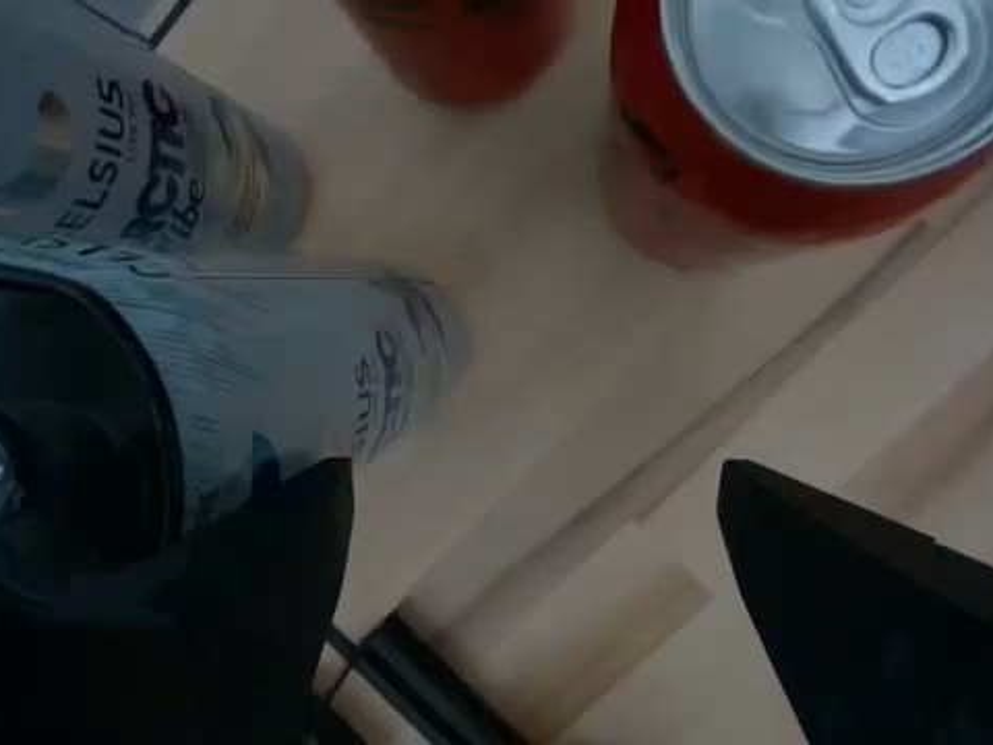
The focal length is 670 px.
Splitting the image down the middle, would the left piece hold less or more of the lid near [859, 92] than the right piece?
less
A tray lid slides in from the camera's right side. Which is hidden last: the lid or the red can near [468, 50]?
the red can
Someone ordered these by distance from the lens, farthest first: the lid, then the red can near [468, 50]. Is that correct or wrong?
wrong
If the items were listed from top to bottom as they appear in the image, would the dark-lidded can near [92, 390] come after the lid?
yes
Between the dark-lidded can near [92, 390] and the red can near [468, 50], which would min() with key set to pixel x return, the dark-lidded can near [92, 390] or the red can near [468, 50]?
the dark-lidded can
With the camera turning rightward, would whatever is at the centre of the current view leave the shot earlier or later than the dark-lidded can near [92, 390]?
later
